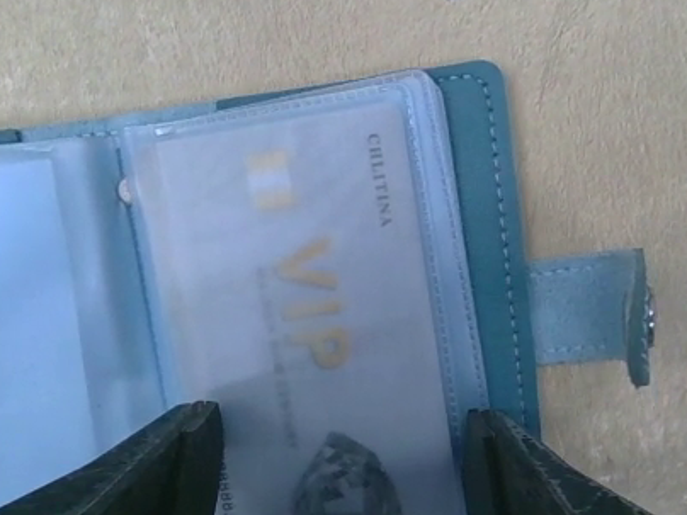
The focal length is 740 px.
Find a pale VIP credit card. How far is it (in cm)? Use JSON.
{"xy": [276, 191], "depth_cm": 15.2}
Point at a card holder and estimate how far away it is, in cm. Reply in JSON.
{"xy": [21, 306], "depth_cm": 15.7}
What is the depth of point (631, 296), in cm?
15.1
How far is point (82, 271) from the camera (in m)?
0.156
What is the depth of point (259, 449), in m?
0.158
